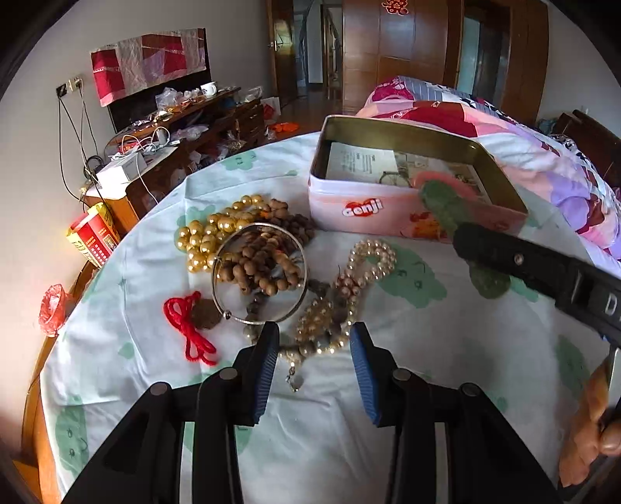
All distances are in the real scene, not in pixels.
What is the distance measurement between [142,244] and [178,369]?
0.404ft

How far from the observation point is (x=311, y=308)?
138mm

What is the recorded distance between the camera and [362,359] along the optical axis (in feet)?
0.283

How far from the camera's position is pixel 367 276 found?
0.515ft

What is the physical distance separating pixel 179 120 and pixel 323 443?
59.34 inches

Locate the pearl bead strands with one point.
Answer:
(349, 287)

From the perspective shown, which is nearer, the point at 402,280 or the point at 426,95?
the point at 402,280

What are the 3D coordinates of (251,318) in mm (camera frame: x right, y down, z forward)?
(-37, 31, 138)

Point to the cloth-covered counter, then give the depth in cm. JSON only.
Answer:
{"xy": [427, 368], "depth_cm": 11.6}

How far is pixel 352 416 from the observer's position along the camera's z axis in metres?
0.102

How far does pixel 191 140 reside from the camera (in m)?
1.000

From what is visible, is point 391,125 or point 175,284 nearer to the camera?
point 175,284

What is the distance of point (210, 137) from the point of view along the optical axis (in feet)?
3.790

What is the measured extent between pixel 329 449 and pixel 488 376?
0.339ft

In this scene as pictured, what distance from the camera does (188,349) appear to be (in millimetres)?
119

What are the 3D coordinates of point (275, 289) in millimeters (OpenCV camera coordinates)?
(-22, 13, 139)

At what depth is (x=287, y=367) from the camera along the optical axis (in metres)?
0.121

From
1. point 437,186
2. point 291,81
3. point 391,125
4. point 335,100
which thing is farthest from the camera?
point 335,100

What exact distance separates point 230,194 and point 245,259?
0.351 ft
